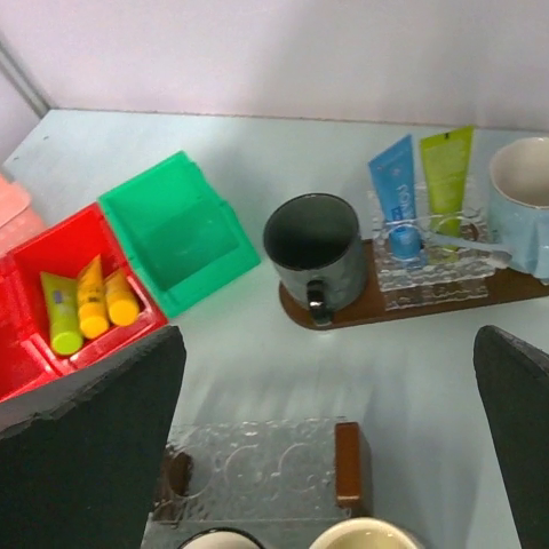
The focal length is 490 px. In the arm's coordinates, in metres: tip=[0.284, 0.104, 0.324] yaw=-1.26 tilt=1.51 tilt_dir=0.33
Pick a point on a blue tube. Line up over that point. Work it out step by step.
Blue tube: at (390, 166)
Where the gripper would land: (418, 518)
Offset right in the picture ≈ 0.016 m, after correcting for the viewing angle (in raw pixels, the point is left of the landing spot)
Offset up in the picture ≈ 0.235 m
Picture right, in the arm's axes = (cos(yaw), sin(yaw)) = (cos(-1.26), sin(-1.26)) = (0.306, -0.952)
Picture up, in the arm's axes = (-sin(yaw), cos(yaw)) = (0.952, 0.306)
Move = offset right * picture right + offset up * picture up = 0.016 * (0.306, -0.952) + 0.235 * (0.952, 0.306) = (0.229, 0.057) m
Target = tip + move = (0.284, 0.104) + (0.229, 0.057) = (0.513, 0.161) m
Length of the move = sqrt(0.229^2 + 0.057^2) = 0.236 m
Lined up before the move (within 0.02 m)? 0.236 >= 0.02, so no
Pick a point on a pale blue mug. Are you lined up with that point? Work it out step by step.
Pale blue mug: at (541, 170)
Where the gripper would land: (418, 518)
Offset right in the picture ≈ 0.143 m
Offset up in the picture ≈ 0.251 m
Picture right, in the arm's axes = (cos(yaw), sin(yaw)) = (cos(-1.26), sin(-1.26)) = (0.306, -0.952)
Picture up, in the arm's axes = (-sin(yaw), cos(yaw)) = (0.952, 0.306)
Move = offset right * picture right + offset up * picture up = 0.143 * (0.306, -0.952) + 0.251 * (0.952, 0.306) = (0.283, -0.059) m
Target = tip + move = (0.284, 0.104) + (0.283, -0.059) = (0.567, 0.045) m
Length of the move = sqrt(0.283^2 + (-0.059)^2) = 0.289 m
Lined up (within 0.02 m)? 0.289 >= 0.02, so no
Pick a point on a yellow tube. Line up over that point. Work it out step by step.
Yellow tube: at (94, 325)
Where the gripper would land: (418, 518)
Offset right in the picture ≈ -0.312 m
Offset up in the picture ≈ 0.183 m
Picture right, in the arm's axes = (cos(yaw), sin(yaw)) = (cos(-1.26), sin(-1.26)) = (0.306, -0.952)
Picture up, in the arm's axes = (-sin(yaw), cos(yaw)) = (0.952, 0.306)
Move = offset right * picture right + offset up * picture up = -0.312 * (0.306, -0.952) + 0.183 * (0.952, 0.306) = (0.079, 0.353) m
Target = tip + move = (0.284, 0.104) + (0.079, 0.353) = (0.363, 0.457) m
Length of the move = sqrt(0.079^2 + 0.353^2) = 0.362 m
Lined up before the move (within 0.02 m)? 0.362 >= 0.02, so no
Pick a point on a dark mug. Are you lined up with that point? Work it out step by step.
Dark mug: at (312, 237)
Where the gripper would land: (418, 518)
Offset right in the picture ≈ -0.076 m
Offset up in the picture ≈ 0.257 m
Picture right, in the arm's axes = (cos(yaw), sin(yaw)) = (cos(-1.26), sin(-1.26)) = (0.306, -0.952)
Picture up, in the arm's axes = (-sin(yaw), cos(yaw)) = (0.952, 0.306)
Move = offset right * picture right + offset up * picture up = -0.076 * (0.306, -0.952) + 0.257 * (0.952, 0.306) = (0.221, 0.151) m
Target = tip + move = (0.284, 0.104) + (0.221, 0.151) = (0.505, 0.255) m
Length of the move = sqrt(0.221^2 + 0.151^2) = 0.268 m
Lined up (within 0.02 m)? 0.268 >= 0.02, so no
